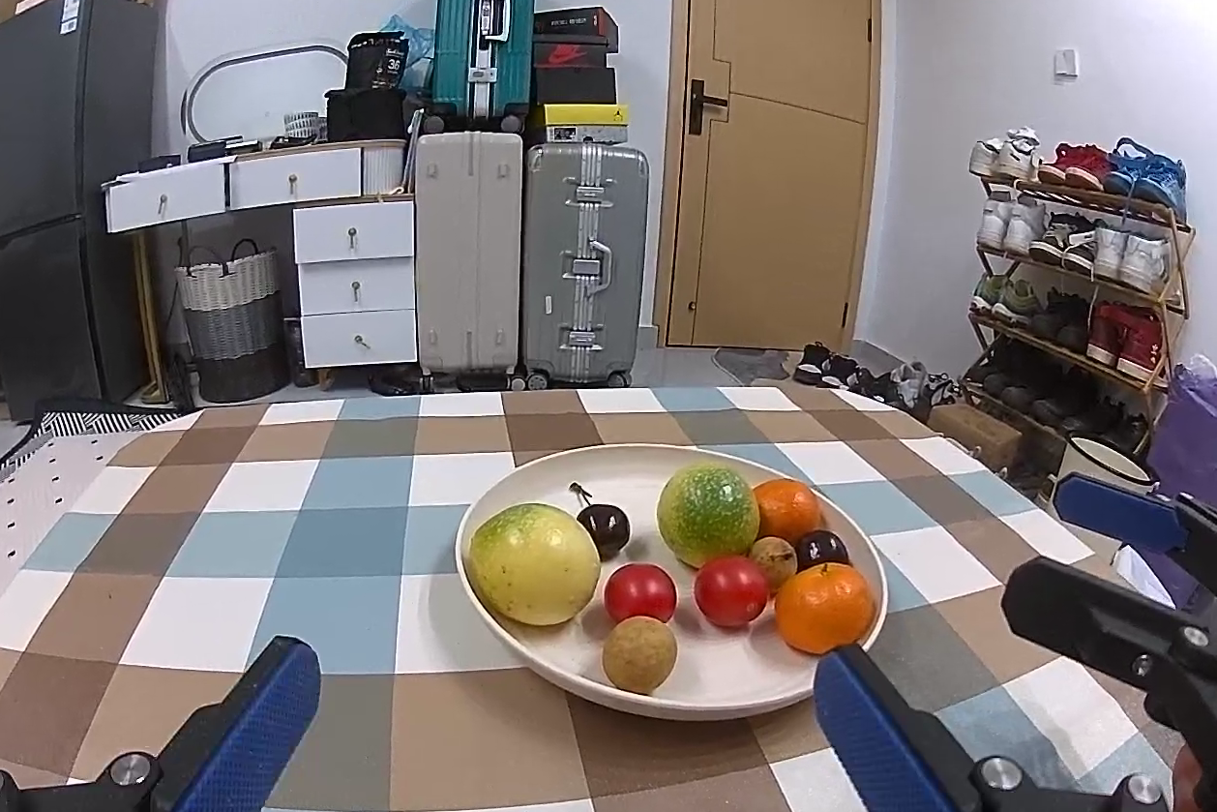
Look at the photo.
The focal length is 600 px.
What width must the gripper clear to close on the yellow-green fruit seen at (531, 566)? about 4.9 cm
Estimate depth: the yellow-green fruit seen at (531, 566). about 22.0 cm
